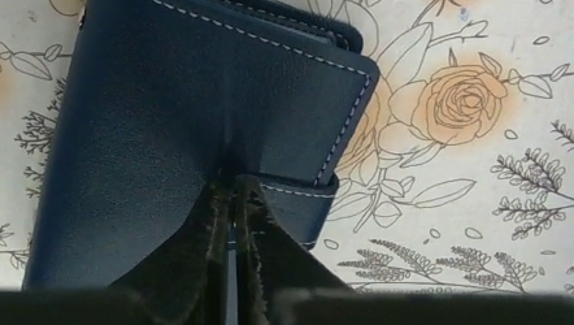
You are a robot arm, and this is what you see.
<question>Which lies at the greater depth: point (504, 87) or point (104, 76)?
A) point (504, 87) B) point (104, 76)</question>
<answer>A</answer>
<question>Which lies at the greater depth: the card holder @ (200, 98) or point (294, 246)?
A) the card holder @ (200, 98) B) point (294, 246)</question>
<answer>A</answer>
<question>Which lies at the greater depth: point (111, 176) or point (430, 272)?
A) point (430, 272) B) point (111, 176)</question>
<answer>A</answer>
<question>The card holder @ (200, 98) is how far from point (111, 176)?
A) 3.4 cm B) 1.9 cm</question>
<answer>A</answer>
